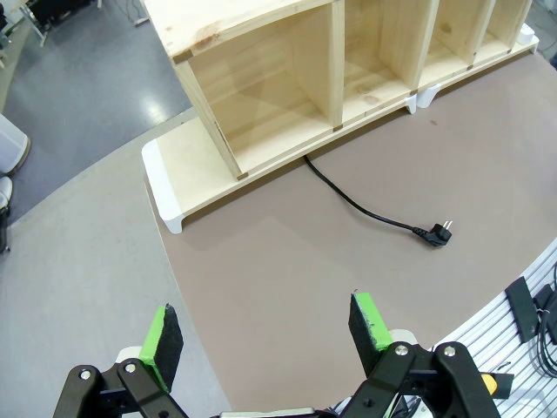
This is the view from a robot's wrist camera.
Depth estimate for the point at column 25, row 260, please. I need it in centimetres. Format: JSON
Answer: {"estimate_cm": 155.4}
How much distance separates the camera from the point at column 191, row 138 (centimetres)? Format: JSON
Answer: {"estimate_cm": 59.8}
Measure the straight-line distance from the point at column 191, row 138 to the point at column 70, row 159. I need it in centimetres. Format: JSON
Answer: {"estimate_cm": 165.8}
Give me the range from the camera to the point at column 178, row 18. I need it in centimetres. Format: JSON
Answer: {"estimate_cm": 30.4}
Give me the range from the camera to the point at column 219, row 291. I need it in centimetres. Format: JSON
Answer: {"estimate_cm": 53.4}
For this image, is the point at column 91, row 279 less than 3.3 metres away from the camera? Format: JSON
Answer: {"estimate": true}
